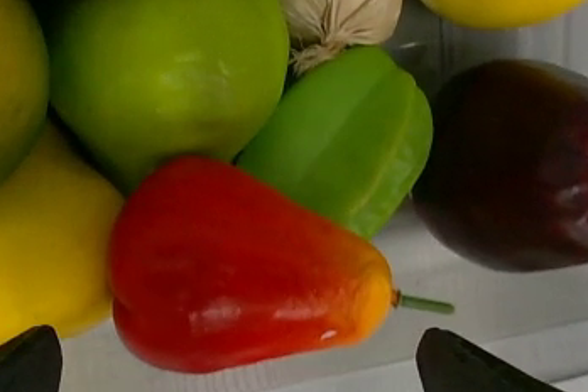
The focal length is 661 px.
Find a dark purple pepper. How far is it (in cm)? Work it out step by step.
Pixel: (536, 166)
Endpoints: (523, 270), (569, 72)
Size in pixels = √((569 - 523)² + (270 - 72)²) = 203 px
True size ≈ 6.6 cm
Depth = focal length · true size / size in pixels = 661 · 6.6 / 203 = 21.5 cm
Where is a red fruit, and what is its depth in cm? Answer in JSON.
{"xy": [242, 266], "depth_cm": 17.0}
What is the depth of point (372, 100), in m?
0.210
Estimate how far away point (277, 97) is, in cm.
20.3
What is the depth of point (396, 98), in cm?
21.0
